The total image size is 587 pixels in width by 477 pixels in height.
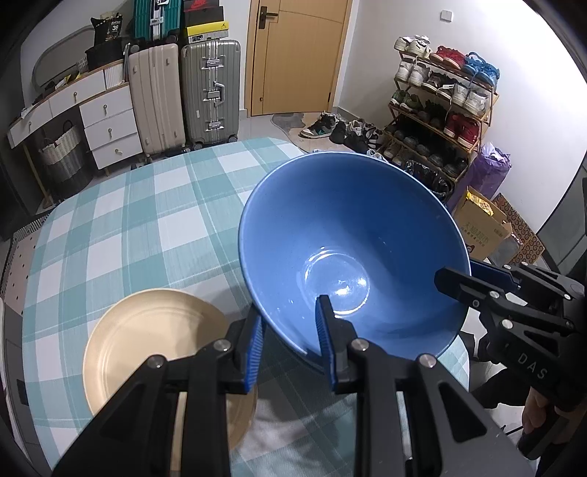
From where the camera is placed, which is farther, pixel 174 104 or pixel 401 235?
pixel 174 104

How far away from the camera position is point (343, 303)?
18.7 centimetres

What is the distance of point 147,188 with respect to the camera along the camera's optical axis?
0.382m

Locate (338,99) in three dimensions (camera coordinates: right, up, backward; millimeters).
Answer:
(502, 1514, -1981)

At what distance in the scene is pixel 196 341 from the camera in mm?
212

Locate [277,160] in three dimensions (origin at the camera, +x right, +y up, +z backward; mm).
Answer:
(-31, 182, -476)

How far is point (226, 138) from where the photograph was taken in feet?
4.401

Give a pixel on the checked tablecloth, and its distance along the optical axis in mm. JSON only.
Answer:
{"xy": [128, 220], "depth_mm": 324}

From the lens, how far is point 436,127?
3.346ft

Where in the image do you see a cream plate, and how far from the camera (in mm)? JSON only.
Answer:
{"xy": [146, 341], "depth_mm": 200}

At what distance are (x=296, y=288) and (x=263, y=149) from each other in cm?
42.5

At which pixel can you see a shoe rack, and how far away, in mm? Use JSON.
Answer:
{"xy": [440, 110], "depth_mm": 1000}

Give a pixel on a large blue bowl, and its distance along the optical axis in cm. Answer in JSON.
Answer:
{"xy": [352, 239], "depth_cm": 20.7}

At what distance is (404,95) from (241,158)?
133.7 centimetres

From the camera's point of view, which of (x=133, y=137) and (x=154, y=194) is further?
(x=133, y=137)

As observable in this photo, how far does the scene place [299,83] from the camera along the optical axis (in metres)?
1.693

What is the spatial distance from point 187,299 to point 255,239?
142 millimetres

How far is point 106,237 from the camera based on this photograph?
0.969 feet

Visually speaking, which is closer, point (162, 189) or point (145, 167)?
point (162, 189)

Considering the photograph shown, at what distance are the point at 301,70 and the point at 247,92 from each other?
0.541 m

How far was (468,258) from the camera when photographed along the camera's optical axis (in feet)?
0.437
